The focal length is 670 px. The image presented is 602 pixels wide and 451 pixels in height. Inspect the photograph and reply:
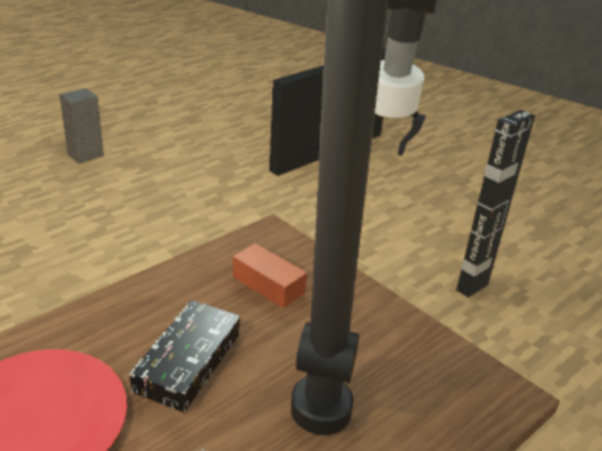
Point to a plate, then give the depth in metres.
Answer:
(31, 421), 0.873 metres

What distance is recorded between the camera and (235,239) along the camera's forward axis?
1265 mm

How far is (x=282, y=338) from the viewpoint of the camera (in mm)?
1047

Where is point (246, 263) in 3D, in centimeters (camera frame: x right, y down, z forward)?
(-9.2, 6.5, 112.7)

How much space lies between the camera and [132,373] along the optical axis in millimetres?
911

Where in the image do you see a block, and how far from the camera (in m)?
[269, 275], 1.105 m

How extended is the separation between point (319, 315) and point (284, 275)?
12.67 inches

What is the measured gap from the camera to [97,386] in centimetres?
92.2

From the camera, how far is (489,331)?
6.735 ft

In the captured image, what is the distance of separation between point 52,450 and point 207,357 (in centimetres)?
23.5

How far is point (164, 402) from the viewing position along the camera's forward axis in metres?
0.915

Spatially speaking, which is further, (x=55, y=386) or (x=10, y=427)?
(x=55, y=386)

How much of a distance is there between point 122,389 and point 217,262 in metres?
0.345

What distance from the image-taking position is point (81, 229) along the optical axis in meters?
2.357

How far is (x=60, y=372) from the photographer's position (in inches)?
37.05

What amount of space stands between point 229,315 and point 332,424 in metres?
0.240

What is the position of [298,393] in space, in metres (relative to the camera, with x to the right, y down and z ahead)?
(-0.003, 0.228, 0.909)
